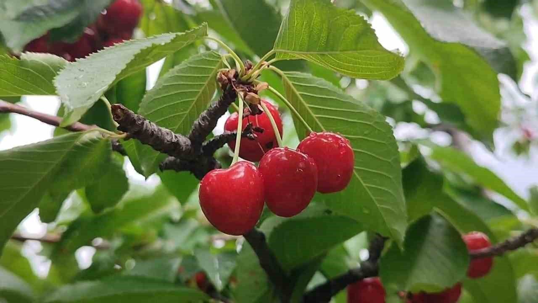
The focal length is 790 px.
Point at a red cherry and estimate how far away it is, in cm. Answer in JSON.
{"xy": [233, 198], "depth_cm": 24.4}
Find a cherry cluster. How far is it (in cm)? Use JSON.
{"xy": [272, 174], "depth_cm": 25.6}
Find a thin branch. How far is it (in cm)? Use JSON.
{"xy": [151, 133], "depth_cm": 24.5}
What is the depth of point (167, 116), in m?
0.283
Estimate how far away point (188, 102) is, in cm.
28.4
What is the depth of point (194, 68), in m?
0.278
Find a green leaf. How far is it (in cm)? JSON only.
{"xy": [368, 150], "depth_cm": 30.5}
